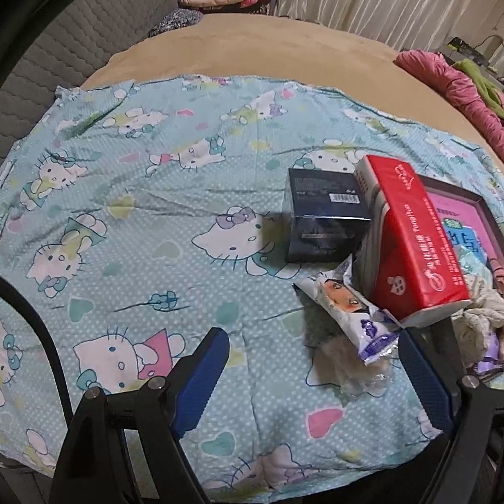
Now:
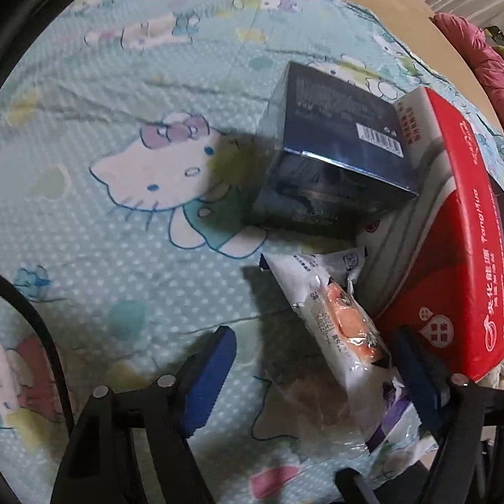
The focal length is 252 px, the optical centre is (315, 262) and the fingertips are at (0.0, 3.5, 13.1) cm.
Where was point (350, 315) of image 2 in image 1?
[340, 292]
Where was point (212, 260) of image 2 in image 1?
[272, 280]
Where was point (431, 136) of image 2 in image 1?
[372, 185]
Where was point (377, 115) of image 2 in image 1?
[342, 184]
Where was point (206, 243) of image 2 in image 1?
[267, 272]
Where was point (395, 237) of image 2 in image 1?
[369, 247]
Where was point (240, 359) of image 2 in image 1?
[294, 335]
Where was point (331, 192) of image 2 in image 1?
[327, 232]
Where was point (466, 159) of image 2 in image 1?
[398, 189]
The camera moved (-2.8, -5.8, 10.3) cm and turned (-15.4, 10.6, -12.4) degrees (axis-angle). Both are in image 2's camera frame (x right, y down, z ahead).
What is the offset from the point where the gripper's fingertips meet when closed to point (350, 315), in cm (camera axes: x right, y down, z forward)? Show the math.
Match in image 1: (340, 292)
Lens distortion: small
Corrected for the turn = (340, 292) rotated by (15.4, -10.6, 12.4) degrees = (294, 224)
Parallax in y = 224 - 315 = -91 px
Pixels from centre = 224 - 262 = -38 px
Depth = (focal length · move down - pixels from centre · move ahead) / parallax = (252 · (-5.8) - (-38) · 10.3) / (-91) = (-1461.6 - (-391.4)) / (-91) = -1070.2 / (-91) = 11.8 cm
Right of the camera = (x - centre x) · depth / focal length = (350 - 315) · 11.8 / 252 = 1.6 cm
Down from the camera = (y - centre y) · depth / focal length = (315 - 262) · 11.8 / 252 = 2.5 cm
From the fingertips = (right, down, depth) - fingertips = (1.6, 2.5, 11.8) - (0.0, 3.5, 13.1) = (1.6, -1.0, -1.3) cm
Would the fingertips close on that exact spot? maybe
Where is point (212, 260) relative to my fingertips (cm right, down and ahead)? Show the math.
Match in image 1: (272, 280)
Lens distortion: small
Corrected for the turn = (272, 280) rotated by (15.4, -10.6, 12.4) degrees = (225, 195)
Parallax in y = 195 - 260 = -65 px
Pixels from centre = 195 - 262 = -67 px
Depth = (focal length · move down - pixels from centre · move ahead) / parallax = (252 · (-5.8) - (-67) · 10.3) / (-65) = (-1461.6 - (-690.1)) / (-65) = -771.5 / (-65) = 11.9 cm
Right of the camera ≈ -5.2 cm
Down from the camera ≈ -0.1 cm
From the fingertips = (right, down, depth) - fingertips = (-5.2, -0.1, 11.9) - (0.0, 3.5, 13.1) = (-5.2, -3.6, -1.2) cm
Would the fingertips close on that exact spot? no
